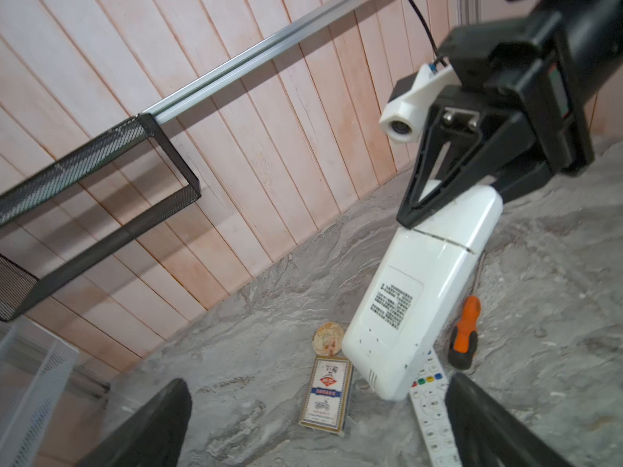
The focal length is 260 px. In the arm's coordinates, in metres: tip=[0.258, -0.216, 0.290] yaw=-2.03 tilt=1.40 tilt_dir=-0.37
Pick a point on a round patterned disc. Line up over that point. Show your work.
Round patterned disc: pixel (329, 337)
Spot straight below the gripper: below the image
Gap right in the image ≈ -0.105 m
Gap up in the image ≈ 0.210 m
Image right, in the arm's axes = (cos(yaw), sin(yaw)) = (cos(-2.03), sin(-2.03)) = (-0.443, -0.896)
Image up, in the arm's axes = (-sin(yaw), cos(yaw)) = (0.896, -0.443)
Move = gap right * image right + gap up * image up = -0.105 * (-0.443, -0.896) + 0.210 * (0.896, -0.443) = (0.235, 0.001) m
Target = tip + move = (0.258, -0.216) + (0.235, 0.001) = (0.493, -0.215) m
Distance to move = sqrt(0.235^2 + 0.001^2) = 0.235 m
Lined up to begin with (within 0.02 m)? 0.235 >= 0.02, so no
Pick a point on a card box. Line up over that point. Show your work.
Card box: pixel (325, 394)
Spot straight below the gripper: below the image
Gap right in the image ≈ -0.111 m
Gap up in the image ≈ 0.123 m
Image right, in the arm's axes = (cos(yaw), sin(yaw)) = (cos(-2.03), sin(-2.03)) = (-0.443, -0.896)
Image up, in the arm's axes = (-sin(yaw), cos(yaw)) = (0.896, -0.443)
Move = gap right * image right + gap up * image up = -0.111 * (-0.443, -0.896) + 0.123 * (0.896, -0.443) = (0.159, 0.045) m
Target = tip + move = (0.258, -0.216) + (0.159, 0.045) = (0.417, -0.171) m
Distance to move = sqrt(0.159^2 + 0.045^2) = 0.165 m
Lined up to begin with (within 0.02 m)? 0.165 >= 0.02, so no
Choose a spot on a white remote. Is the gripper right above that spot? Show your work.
White remote: pixel (417, 308)
Spot straight below the gripper: below the image
Gap right in the image ≈ 0.043 m
Gap up in the image ≈ 0.053 m
Image right, in the arm's axes = (cos(yaw), sin(yaw)) = (cos(-2.03), sin(-2.03)) = (-0.443, -0.896)
Image up, in the arm's axes = (-sin(yaw), cos(yaw)) = (0.896, -0.443)
Move = gap right * image right + gap up * image up = 0.043 * (-0.443, -0.896) + 0.053 * (0.896, -0.443) = (0.028, -0.062) m
Target = tip + move = (0.258, -0.216) + (0.028, -0.062) = (0.286, -0.278) m
Distance to move = sqrt(0.028^2 + (-0.062)^2) = 0.068 m
Lined up (within 0.02 m)? 0.068 >= 0.02, so no
